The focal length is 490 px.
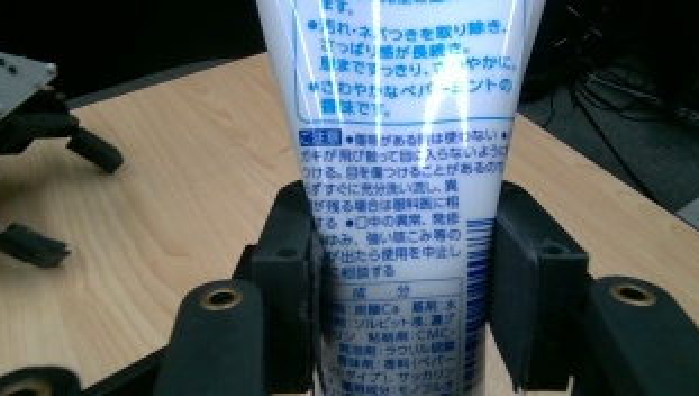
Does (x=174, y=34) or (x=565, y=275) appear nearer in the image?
(x=565, y=275)

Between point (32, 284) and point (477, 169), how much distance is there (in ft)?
1.13

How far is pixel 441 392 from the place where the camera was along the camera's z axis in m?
0.09

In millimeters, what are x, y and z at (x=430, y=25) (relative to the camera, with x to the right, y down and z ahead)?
(13, -27, 76)

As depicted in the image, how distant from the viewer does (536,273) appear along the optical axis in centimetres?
7.1

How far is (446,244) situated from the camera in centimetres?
8.1

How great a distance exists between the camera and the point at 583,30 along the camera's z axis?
1549 millimetres

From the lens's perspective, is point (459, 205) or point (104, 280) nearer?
point (459, 205)

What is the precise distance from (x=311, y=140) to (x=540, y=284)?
0.136 ft

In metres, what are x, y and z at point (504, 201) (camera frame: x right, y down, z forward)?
(0.028, 0.001, 0.087)

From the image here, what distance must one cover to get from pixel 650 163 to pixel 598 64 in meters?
0.48

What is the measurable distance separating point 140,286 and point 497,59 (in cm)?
31.0

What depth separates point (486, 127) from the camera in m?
0.08

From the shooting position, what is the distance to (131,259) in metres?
0.34

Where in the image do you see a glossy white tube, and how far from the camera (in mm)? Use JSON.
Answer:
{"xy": [401, 113], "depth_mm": 77}

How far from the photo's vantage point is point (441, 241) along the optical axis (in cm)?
8.1

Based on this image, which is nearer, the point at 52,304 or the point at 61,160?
the point at 52,304

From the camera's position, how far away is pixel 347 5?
0.247 feet
